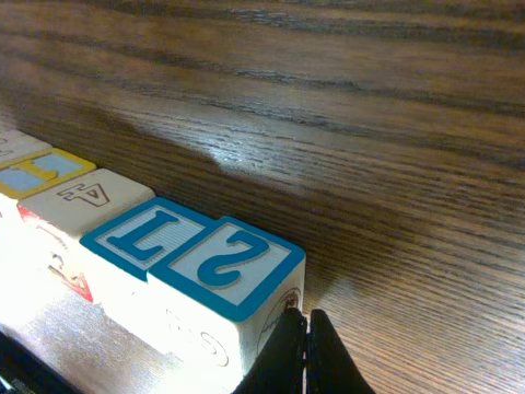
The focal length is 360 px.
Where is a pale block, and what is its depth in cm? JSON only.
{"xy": [63, 211], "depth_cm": 10.8}
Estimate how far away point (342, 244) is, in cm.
9.1
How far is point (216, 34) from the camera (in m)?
0.08
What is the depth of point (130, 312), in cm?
10.0
